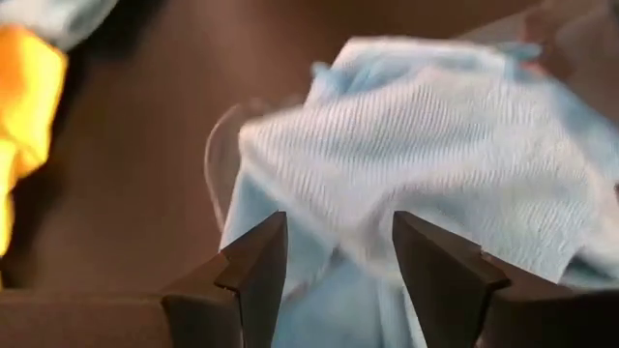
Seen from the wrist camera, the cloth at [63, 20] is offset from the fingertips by 20cm left.
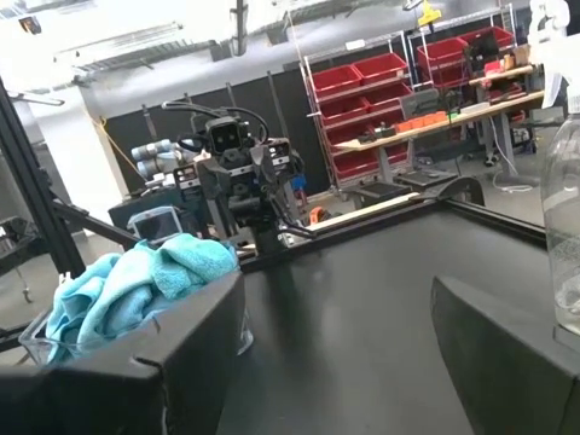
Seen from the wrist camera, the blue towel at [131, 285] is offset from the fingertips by 20cm left.
